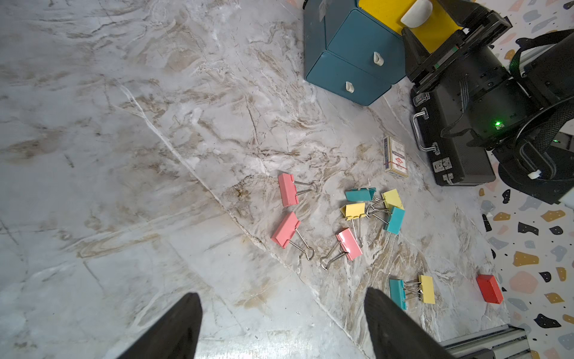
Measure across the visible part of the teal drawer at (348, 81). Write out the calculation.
Physical size ~ 6.5 cm
Edge pixels: (341, 95), (356, 67)
Apparent size = sqrt((356 - 341)**2 + (95 - 67)**2) = 32 px
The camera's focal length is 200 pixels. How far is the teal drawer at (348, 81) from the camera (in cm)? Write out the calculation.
Depth = focal length * physical size / apparent size = 200 * 6.5 / 32 = 40.6 cm
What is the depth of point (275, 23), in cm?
44.2
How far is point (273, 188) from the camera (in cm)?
33.9
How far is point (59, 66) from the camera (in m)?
0.251
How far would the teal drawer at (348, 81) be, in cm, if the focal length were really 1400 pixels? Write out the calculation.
Depth = focal length * physical size / apparent size = 1400 * 6.5 / 32 = 284.4 cm
